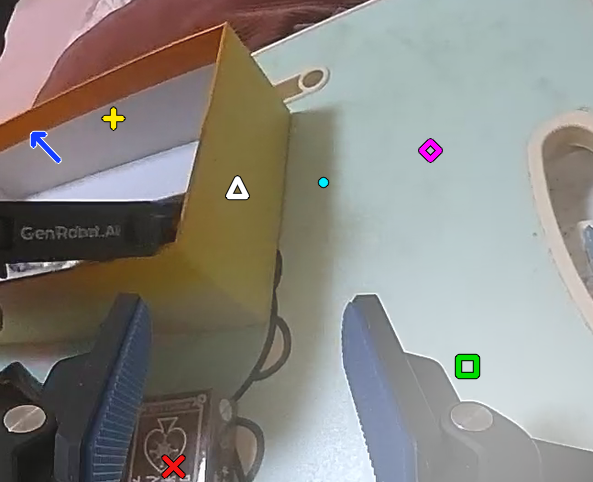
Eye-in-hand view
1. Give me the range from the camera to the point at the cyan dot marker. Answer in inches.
About 10.5 inches.
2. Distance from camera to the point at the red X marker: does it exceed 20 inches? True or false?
False.
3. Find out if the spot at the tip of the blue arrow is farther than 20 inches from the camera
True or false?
False.
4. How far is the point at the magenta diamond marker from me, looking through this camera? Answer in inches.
About 9.6 inches.
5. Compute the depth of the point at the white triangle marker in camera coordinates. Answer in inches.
About 9.3 inches.
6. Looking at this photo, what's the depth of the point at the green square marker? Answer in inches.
About 7.4 inches.
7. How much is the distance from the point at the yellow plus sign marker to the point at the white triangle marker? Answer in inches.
About 5.2 inches.
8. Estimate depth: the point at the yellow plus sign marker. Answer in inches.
About 12.6 inches.
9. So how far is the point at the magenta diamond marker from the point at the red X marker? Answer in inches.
About 6.7 inches.
